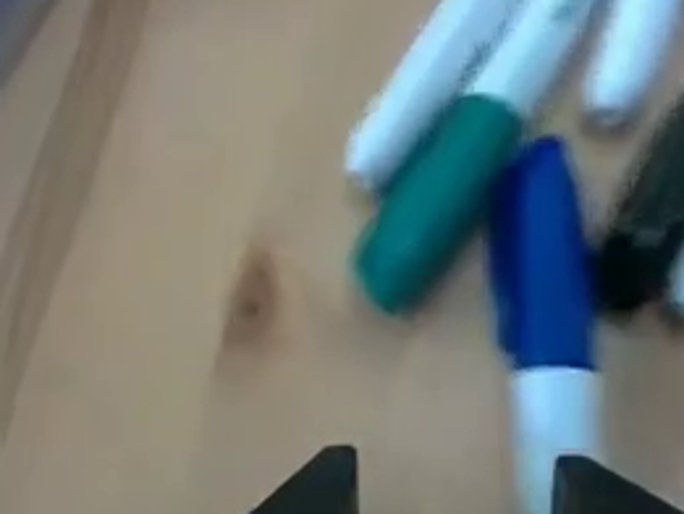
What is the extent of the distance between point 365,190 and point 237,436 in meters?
0.046

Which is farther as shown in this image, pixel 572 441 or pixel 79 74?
pixel 79 74

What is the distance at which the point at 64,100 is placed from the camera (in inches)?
6.46

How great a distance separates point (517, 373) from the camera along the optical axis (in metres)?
0.124

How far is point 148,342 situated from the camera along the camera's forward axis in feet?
0.463

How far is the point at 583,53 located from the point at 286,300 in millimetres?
66

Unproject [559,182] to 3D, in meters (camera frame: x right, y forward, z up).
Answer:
(0.034, 0.131, 0.011)

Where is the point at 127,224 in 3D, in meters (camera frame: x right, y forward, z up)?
(-0.037, 0.151, 0.005)

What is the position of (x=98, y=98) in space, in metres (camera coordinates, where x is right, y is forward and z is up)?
(-0.045, 0.163, 0.029)

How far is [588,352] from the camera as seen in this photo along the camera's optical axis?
0.121 m

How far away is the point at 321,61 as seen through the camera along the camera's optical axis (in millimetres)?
158

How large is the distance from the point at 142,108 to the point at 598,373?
3.70 inches

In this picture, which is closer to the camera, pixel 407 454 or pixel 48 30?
pixel 407 454

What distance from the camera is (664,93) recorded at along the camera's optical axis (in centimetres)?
14.3

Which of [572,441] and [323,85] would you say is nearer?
[572,441]

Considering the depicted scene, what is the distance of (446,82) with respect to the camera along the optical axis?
14.4cm

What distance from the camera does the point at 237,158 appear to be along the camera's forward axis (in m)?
0.153

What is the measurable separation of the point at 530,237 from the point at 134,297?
66mm

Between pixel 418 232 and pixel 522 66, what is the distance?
3.3cm

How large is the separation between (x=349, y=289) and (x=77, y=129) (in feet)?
0.202

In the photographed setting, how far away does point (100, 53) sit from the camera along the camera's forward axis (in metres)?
0.167
